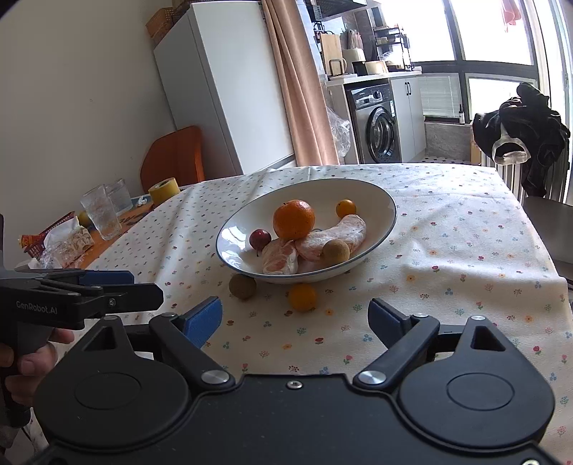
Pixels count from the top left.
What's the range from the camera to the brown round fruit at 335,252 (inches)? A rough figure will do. 9 inches
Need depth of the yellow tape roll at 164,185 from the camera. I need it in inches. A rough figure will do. 24 inches
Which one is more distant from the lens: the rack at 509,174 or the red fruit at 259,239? the rack
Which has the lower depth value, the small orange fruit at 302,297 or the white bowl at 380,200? the small orange fruit
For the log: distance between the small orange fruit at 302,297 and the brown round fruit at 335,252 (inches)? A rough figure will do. 2 inches
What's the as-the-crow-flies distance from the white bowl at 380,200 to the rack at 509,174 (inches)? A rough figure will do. 40 inches
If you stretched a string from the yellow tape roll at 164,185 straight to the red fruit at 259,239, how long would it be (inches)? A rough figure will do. 17 inches
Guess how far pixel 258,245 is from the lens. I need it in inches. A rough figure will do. 12 inches
